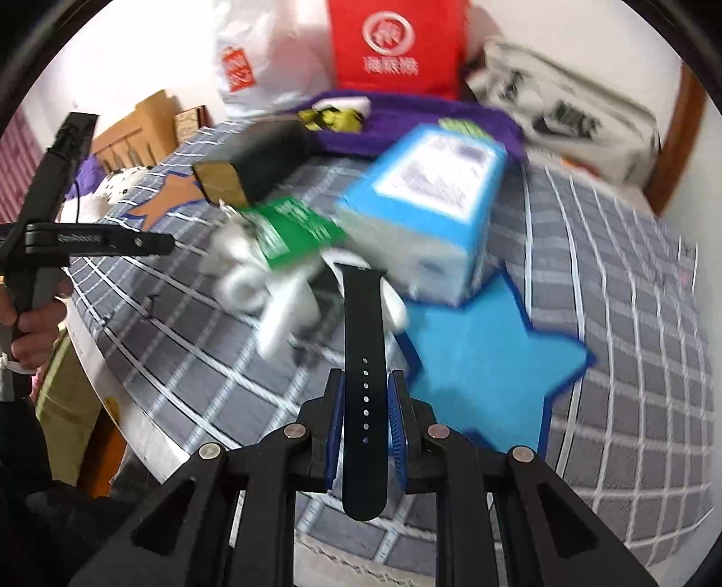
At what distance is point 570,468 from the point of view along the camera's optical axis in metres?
0.111

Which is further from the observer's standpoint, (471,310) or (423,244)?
(471,310)

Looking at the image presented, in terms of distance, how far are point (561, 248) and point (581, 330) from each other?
0.267 feet

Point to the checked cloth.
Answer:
(632, 361)

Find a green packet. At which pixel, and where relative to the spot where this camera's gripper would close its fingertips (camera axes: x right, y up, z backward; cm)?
(293, 230), offset (-5.0, 8.8, -4.8)

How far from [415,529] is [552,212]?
28.7 centimetres

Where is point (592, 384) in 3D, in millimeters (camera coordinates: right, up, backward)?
(152, -52, -136)

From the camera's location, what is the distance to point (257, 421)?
147mm

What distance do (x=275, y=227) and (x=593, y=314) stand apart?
247 millimetres

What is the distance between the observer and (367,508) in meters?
0.085

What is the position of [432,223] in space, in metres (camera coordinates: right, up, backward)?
(0.037, 0.048, -0.150)

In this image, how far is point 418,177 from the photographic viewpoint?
17.3cm

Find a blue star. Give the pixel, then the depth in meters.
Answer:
(488, 375), 0.152 meters

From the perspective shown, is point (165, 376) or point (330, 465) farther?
point (165, 376)

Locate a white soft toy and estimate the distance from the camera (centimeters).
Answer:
[275,311], 15.0 centimeters

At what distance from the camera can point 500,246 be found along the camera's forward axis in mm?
212

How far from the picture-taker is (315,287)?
0.194 meters

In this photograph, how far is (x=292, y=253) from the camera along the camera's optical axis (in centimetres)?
16.1

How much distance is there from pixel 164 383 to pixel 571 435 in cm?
27.3

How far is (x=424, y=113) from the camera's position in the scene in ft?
1.224

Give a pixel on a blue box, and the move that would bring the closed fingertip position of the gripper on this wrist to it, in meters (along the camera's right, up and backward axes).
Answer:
(432, 203), offset (0.039, 0.099, -0.028)

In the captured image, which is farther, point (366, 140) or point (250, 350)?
point (366, 140)
